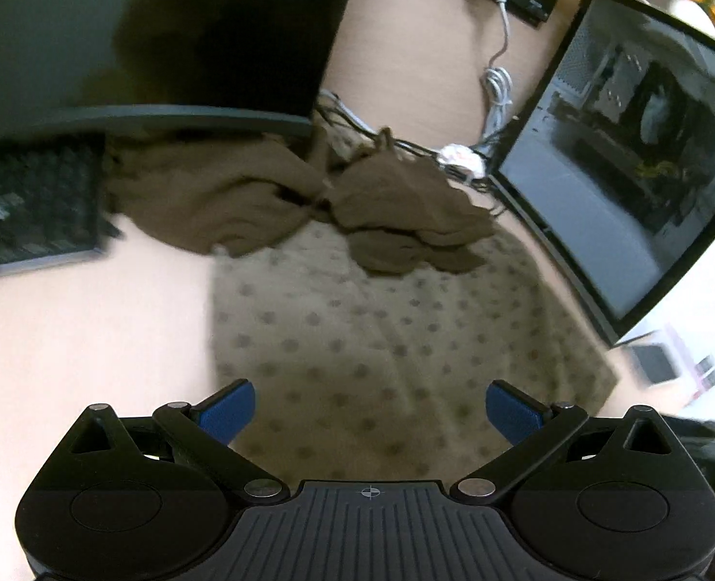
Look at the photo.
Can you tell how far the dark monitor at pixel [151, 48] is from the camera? 17.0 centimetres
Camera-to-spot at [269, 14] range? 18.4 centimetres
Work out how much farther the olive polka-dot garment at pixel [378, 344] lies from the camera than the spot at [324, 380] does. 3.5 centimetres
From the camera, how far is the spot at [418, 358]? 24.7 centimetres
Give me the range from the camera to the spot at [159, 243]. 26.0 centimetres
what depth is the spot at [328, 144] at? 33.4 centimetres
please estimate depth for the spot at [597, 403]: 28.5 centimetres
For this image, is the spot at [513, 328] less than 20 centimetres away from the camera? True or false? False
